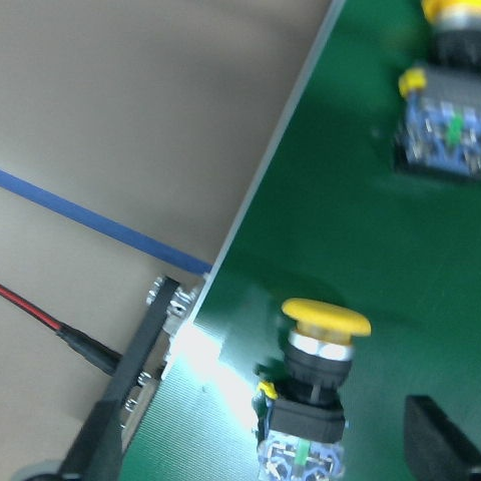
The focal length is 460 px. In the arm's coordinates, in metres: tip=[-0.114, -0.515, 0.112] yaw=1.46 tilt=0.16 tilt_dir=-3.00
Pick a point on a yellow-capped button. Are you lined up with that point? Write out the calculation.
Yellow-capped button: at (330, 323)
Where the gripper would land: (254, 366)
Offset right in the picture ≈ 0.033 m
Offset up in the picture ≈ 0.023 m
Picture right, in the arm's axes = (cos(yaw), sin(yaw)) = (cos(1.46), sin(1.46)) = (0.111, 0.994)
Picture up, in the arm's axes = (-sin(yaw), cos(yaw)) = (-0.994, 0.111)
Move = offset right · picture right + offset up · picture up = 0.033 · (0.111, 0.994) + 0.023 · (-0.994, 0.111) = (-0.019, 0.035) m
New position = tip + move = (-0.114, -0.515) + (-0.019, 0.035) = (-0.133, -0.480) m
Distance to move = √((-0.019)² + 0.035²) = 0.040 m
Lined up (within 0.02 m)? 0.040 ≥ 0.02, so no
